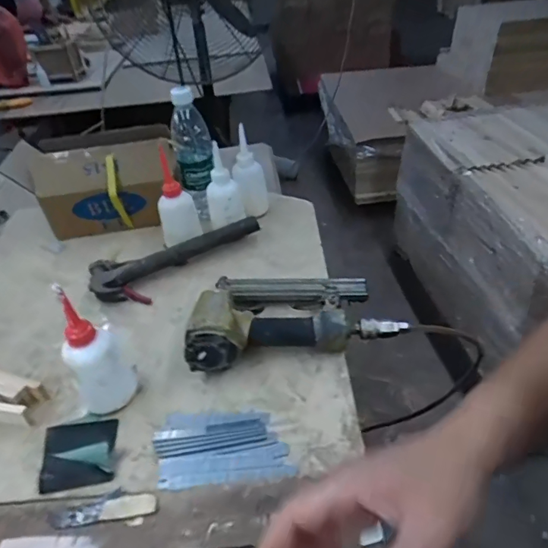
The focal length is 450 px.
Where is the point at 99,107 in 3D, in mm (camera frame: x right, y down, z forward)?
(-623, -594, 1594)

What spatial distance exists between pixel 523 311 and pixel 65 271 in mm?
930

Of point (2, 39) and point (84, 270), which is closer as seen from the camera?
point (84, 270)

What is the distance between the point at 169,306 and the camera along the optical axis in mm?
645

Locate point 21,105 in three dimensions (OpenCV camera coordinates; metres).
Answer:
(-0.907, -0.606, 1.604)

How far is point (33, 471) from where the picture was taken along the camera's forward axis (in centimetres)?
46.5

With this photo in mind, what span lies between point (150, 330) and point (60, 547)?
0.916 ft

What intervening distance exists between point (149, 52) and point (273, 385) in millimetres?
1217

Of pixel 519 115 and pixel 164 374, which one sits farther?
pixel 519 115

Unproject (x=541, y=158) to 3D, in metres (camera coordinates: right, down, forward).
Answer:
(0.703, -0.303, 1.174)

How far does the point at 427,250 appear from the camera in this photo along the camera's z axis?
1.384m

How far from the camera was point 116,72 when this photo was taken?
57.93 inches

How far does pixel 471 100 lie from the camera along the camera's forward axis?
169.9cm

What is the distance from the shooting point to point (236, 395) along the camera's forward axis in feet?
1.693

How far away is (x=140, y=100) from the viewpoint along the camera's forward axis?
1514 millimetres

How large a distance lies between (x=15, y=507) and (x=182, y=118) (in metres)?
0.575

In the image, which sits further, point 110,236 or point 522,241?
point 522,241

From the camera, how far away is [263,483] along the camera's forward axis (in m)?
0.430

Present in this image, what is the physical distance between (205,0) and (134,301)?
1103 mm

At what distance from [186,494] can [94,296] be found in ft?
1.077

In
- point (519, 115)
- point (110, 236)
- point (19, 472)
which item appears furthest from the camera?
point (519, 115)

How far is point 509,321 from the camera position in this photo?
1.024 meters

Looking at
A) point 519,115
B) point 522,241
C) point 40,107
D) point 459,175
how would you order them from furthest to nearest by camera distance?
point 40,107, point 519,115, point 459,175, point 522,241
